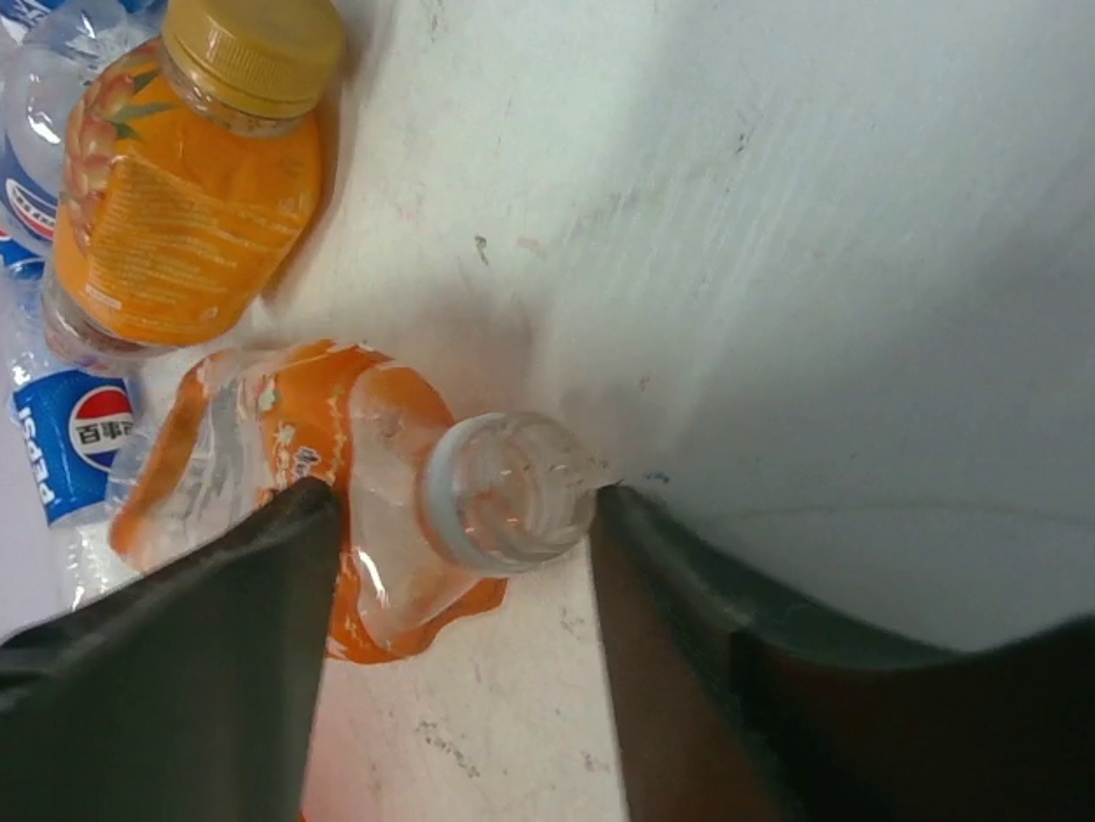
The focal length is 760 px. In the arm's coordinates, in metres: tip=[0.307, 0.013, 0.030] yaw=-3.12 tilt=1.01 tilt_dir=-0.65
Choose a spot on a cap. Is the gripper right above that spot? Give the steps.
Cap: at (252, 34)
Going straight down, the gripper lands at: (465, 494)
Error right in the image ≈ -0.070 m
Error up in the image ≈ 0.090 m
Image right, in the arm's axes = (cos(yaw), sin(yaw)) = (cos(-3.12), sin(-3.12)) = (-1.000, -0.022)
Image up, in the arm's axes = (-sin(yaw), cos(yaw)) = (0.022, -1.000)
Move = error right × image right + error up × image up = -0.070 × (-1.000, -0.022) + 0.090 × (0.022, -1.000) = (0.072, -0.088) m
Goal = tip + move = (0.307, 0.013) + (0.072, -0.088) = (0.379, -0.075) m
Distance to move = √(0.072² + (-0.088)²) = 0.114 m
Lined up (within 0.02 m)? 0.114 ≥ 0.02, so no
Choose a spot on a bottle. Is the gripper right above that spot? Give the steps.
Bottle: at (195, 156)
Going straight down, the gripper lands at: (465, 494)
Error right in the image ≈ -0.092 m
Error up in the image ≈ 0.063 m
Image right, in the arm's axes = (cos(yaw), sin(yaw)) = (cos(-3.12), sin(-3.12)) = (-1.000, -0.022)
Image up, in the arm's axes = (-sin(yaw), cos(yaw)) = (0.022, -1.000)
Move = error right × image right + error up × image up = -0.092 × (-1.000, -0.022) + 0.063 × (0.022, -1.000) = (0.093, -0.061) m
Goal = tip + move = (0.307, 0.013) + (0.093, -0.061) = (0.400, -0.048) m
Distance to move = √(0.093² + (-0.061)²) = 0.111 m
Lined up (within 0.02 m)? 0.111 ≥ 0.02, so no
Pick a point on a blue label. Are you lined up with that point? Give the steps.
Blue label: at (70, 406)
Going straight down, the gripper lands at: (465, 494)
Error right in the image ≈ -0.331 m
Error up in the image ≈ -0.066 m, after correcting for the viewing angle (in raw pixels, the point is above the landing spot)
Image right, in the arm's axes = (cos(yaw), sin(yaw)) = (cos(-3.12), sin(-3.12)) = (-1.000, -0.022)
Image up, in the arm's axes = (-sin(yaw), cos(yaw)) = (0.022, -1.000)
Move = error right × image right + error up × image up = -0.331 × (-1.000, -0.022) + (-0.066) × (0.022, -1.000) = (0.330, 0.073) m
Goal = tip + move = (0.307, 0.013) + (0.330, 0.073) = (0.637, 0.086) m
Distance to move = √(0.330² + 0.073²) = 0.338 m
Lined up (within 0.02 m)? 0.338 ≥ 0.02, so no
